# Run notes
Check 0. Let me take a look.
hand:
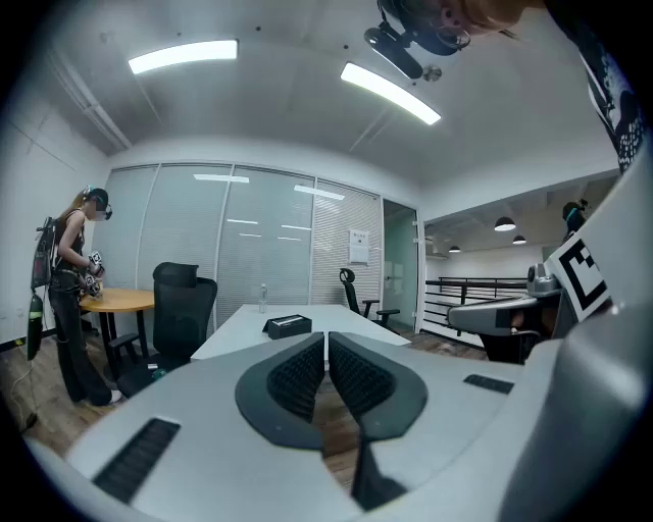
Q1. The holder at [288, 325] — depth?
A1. 2.3 feet.

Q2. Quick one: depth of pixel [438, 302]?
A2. It's 9.2 feet away.

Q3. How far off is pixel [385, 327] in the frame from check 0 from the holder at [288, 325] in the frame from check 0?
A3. ~3.7 feet

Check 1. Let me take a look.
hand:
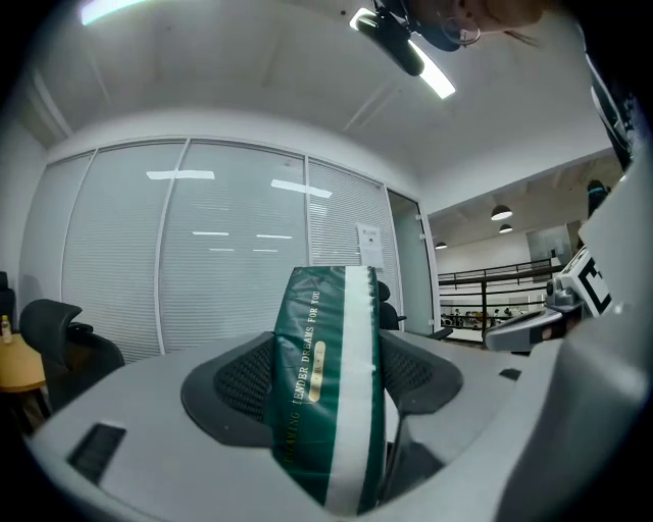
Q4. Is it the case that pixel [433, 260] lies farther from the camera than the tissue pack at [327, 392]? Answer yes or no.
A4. Yes

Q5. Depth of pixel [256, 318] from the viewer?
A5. Approximately 3.2 feet.

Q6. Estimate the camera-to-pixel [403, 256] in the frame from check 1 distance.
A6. Maybe 7.6 feet.

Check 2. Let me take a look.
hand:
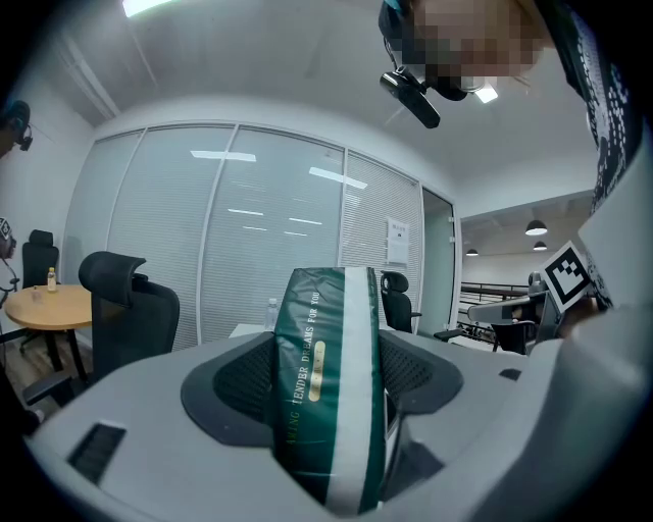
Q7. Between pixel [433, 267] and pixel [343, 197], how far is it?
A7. I'd say 6.1 feet.

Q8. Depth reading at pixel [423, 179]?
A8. I'd say 5.8 feet.

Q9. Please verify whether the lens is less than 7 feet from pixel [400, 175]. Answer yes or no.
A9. Yes

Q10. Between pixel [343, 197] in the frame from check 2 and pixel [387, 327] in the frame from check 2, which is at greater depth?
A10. Probably pixel [343, 197] in the frame from check 2.

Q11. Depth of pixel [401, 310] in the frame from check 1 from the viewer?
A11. Maybe 5.2 feet.

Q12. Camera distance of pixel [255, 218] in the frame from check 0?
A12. Somewhere near 5.6 feet.

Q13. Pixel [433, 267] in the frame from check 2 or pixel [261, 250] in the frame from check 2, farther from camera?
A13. Pixel [433, 267] in the frame from check 2 sits farther back.

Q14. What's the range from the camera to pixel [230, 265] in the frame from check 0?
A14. About 5.2 feet from the camera.

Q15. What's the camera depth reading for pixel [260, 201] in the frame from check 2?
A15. Somewhere near 3.7 feet.

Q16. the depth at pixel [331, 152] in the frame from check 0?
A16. The depth is 6.9 feet.

